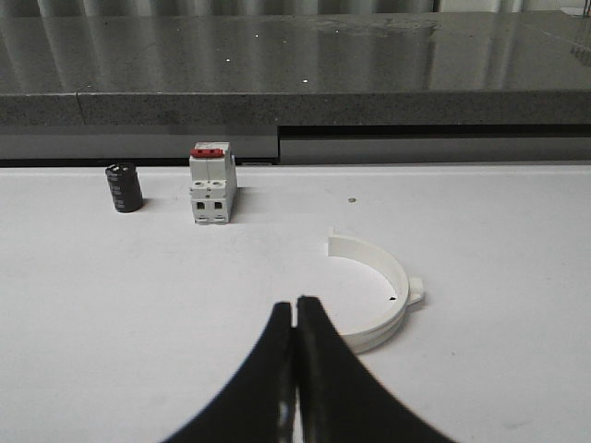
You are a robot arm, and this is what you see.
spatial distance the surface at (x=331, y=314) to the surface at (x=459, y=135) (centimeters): 32
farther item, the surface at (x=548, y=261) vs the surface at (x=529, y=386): surface at (x=548, y=261)
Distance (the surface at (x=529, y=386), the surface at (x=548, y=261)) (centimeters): 15
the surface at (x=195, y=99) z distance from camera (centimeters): 52
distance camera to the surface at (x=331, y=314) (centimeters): 35
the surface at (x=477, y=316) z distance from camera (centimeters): 35
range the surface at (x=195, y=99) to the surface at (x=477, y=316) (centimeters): 37
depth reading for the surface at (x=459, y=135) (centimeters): 56
